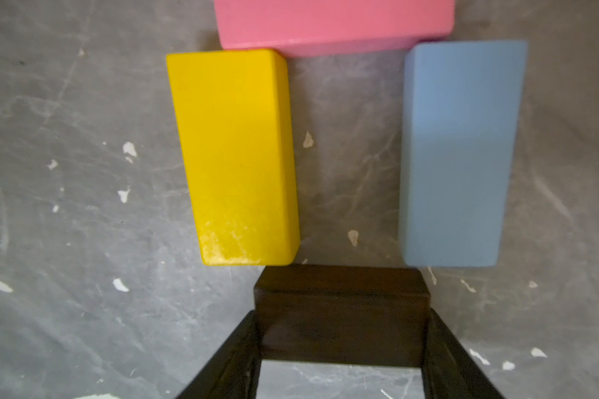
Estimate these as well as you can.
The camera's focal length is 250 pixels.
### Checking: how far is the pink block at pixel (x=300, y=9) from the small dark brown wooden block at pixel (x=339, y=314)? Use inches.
~3.3 in

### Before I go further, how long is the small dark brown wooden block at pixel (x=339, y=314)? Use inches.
~2.2 in

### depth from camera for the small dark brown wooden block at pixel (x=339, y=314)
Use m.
~0.081 m

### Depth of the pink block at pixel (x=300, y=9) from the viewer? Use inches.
~2.5 in

